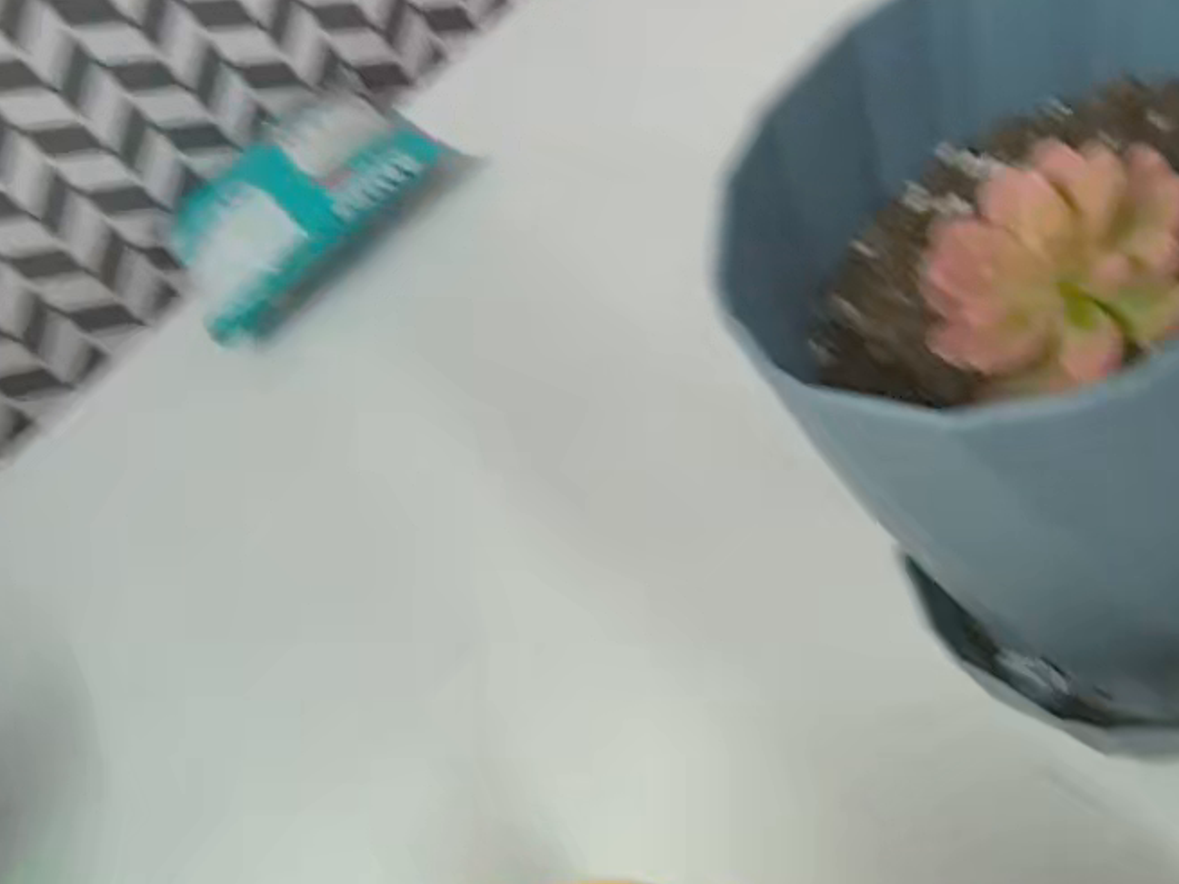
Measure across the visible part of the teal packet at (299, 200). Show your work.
Actual span ≈ 12.7 cm
Edge pixels: (195, 293), (394, 117)
Apparent span = sqrt((394 - 195)^2 + (293 - 117)^2) = 266 px
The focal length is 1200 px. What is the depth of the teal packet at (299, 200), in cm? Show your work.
Distance from the camera = focal length * actual span / apparent span = 1200 * 12.7 / 266 = 57.3 cm
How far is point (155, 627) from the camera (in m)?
0.461
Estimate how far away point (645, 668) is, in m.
0.356
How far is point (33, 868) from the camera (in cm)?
41.1
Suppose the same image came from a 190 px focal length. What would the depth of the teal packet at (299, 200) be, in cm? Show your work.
Distance from the camera = focal length * actual span / apparent span = 190 * 12.7 / 266 = 9.1 cm
